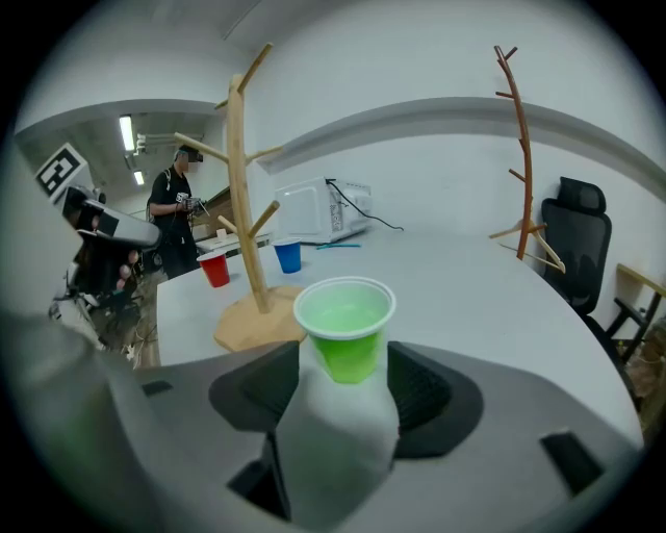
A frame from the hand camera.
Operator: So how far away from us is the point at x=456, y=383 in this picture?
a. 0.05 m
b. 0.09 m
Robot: a. 0.05 m
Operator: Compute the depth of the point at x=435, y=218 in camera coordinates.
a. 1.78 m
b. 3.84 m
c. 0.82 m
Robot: c. 0.82 m
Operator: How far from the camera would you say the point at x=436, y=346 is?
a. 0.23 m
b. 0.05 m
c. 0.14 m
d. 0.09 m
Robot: c. 0.14 m
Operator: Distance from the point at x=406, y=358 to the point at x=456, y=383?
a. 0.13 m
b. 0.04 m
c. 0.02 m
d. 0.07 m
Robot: b. 0.04 m
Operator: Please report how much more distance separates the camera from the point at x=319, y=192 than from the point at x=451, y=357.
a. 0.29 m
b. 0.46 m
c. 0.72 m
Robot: b. 0.46 m
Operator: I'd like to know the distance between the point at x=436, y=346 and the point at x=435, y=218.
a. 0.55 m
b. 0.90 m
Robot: b. 0.90 m
